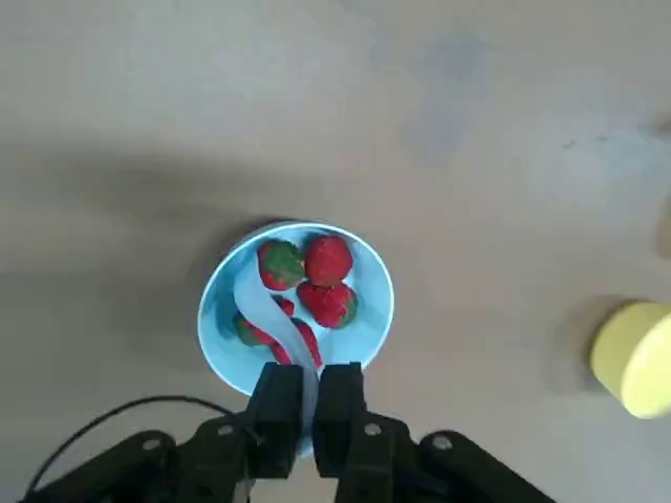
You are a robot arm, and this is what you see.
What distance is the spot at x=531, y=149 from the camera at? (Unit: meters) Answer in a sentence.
The distance between the lens and the spot at x=531, y=149 is 0.314 m.
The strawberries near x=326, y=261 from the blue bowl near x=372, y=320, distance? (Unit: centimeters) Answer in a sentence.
The estimated distance from the blue bowl near x=372, y=320 to the strawberries near x=326, y=261 is 5.4 cm.
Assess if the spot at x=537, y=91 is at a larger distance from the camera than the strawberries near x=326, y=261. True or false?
true
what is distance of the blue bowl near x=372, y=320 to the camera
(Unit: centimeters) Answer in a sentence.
The distance from the camera to the blue bowl near x=372, y=320 is 27.1 cm.
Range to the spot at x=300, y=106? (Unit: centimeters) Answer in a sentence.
The camera sees the spot at x=300, y=106 at a depth of 24.9 cm.
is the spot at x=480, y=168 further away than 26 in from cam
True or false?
false
